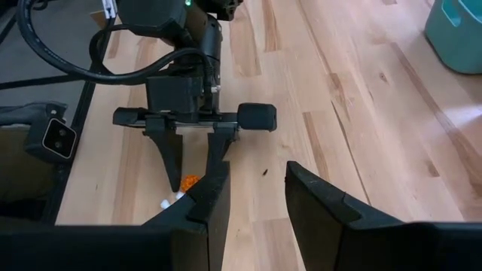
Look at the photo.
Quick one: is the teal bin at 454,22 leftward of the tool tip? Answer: no
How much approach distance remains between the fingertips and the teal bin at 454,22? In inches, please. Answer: ~10.2 in
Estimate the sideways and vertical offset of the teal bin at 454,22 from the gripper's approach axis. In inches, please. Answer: right 10.8 in and up 3.2 in
